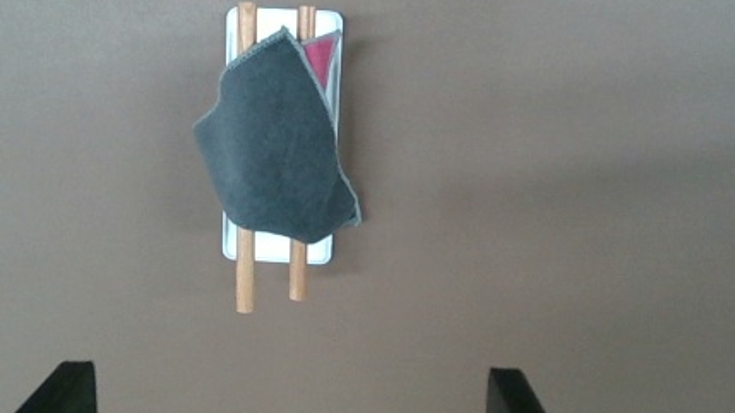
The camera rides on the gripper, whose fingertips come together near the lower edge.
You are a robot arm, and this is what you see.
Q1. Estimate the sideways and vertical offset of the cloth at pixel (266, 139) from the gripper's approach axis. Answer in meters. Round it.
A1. 0.04 meters left; 0.04 meters up

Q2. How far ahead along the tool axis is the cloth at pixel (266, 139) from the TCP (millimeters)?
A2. 345 millimeters

